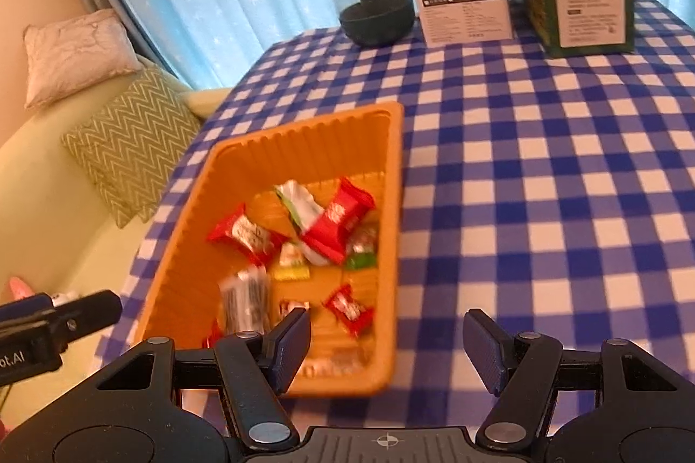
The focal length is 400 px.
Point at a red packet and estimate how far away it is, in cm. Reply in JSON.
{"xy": [350, 204], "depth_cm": 33.2}
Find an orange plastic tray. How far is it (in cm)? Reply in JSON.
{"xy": [359, 143], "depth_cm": 39.3}
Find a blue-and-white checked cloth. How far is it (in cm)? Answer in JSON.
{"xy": [586, 201], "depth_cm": 31.6}
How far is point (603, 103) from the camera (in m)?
0.39
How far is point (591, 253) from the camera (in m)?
0.28
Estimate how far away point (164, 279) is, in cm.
30.5
